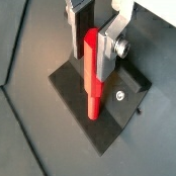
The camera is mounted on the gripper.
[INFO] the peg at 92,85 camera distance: 17 cm
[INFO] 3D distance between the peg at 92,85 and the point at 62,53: 13 cm
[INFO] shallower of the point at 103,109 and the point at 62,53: the point at 103,109
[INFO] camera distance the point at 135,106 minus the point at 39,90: -12 cm
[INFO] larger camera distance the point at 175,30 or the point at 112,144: the point at 112,144
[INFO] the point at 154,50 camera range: 19 cm
